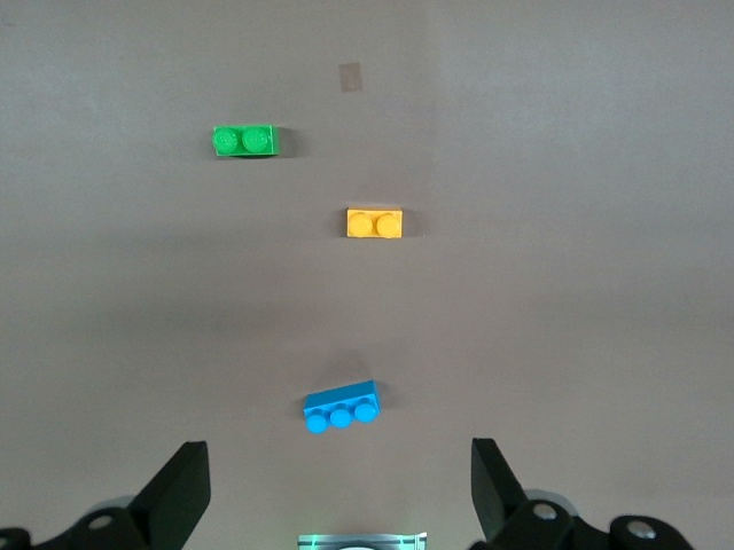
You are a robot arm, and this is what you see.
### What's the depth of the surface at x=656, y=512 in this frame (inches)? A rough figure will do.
26in

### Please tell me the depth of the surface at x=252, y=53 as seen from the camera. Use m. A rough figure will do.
0.49m

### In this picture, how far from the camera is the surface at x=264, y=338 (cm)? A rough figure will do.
58cm

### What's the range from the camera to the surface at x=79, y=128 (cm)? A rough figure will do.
51cm

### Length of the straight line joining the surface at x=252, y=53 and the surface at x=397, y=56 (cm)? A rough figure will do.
16cm

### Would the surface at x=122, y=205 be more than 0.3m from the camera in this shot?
yes

